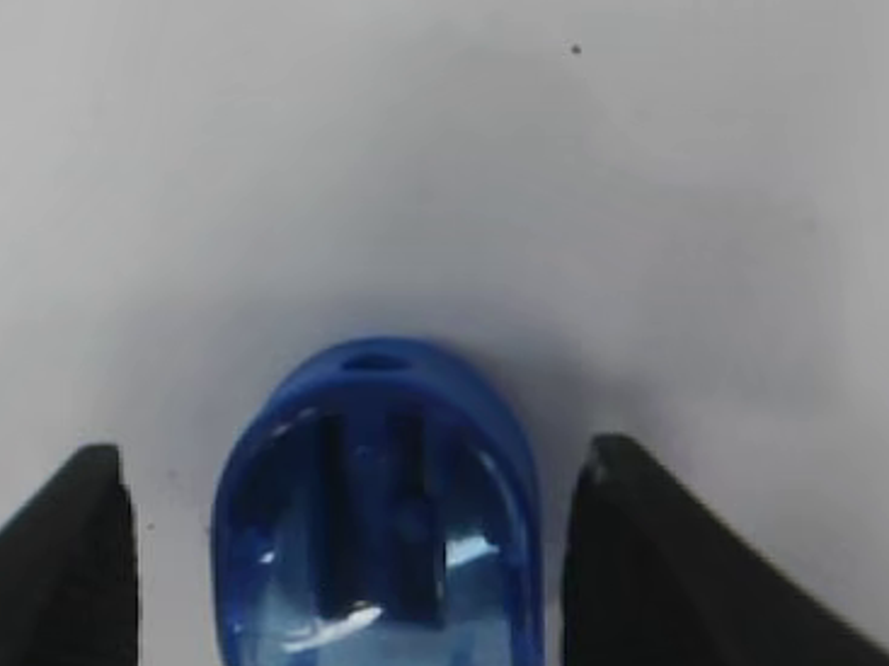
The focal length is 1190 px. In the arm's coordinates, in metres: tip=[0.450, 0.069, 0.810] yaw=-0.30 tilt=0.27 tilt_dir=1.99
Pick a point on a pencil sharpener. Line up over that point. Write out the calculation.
Pencil sharpener: at (379, 529)
Spot straight below the gripper: (354, 443)
Gap right in the picture ≈ 0.002 m
Gap up in the picture ≈ -0.011 m
Picture right, in the arm's axes = (cos(yaw), sin(yaw)) = (cos(-0.30), sin(-0.30)) = (0.955, -0.296)
Picture up, in the arm's axes = (-sin(yaw), cos(yaw)) = (0.296, 0.955)
Move = gap right × picture right + gap up × picture up = 0.002 × (0.955, -0.296) + (-0.011) × (0.296, 0.955) = (-0.001, -0.011) m
Target = tip + move = (0.450, 0.069) + (-0.001, -0.011) = (0.449, 0.058) m
Length of the move = √((-0.001)² + (-0.011)²) = 0.011 m
Lined up before the move (within 0.02 m)? 0.011 < 0.02, so yes
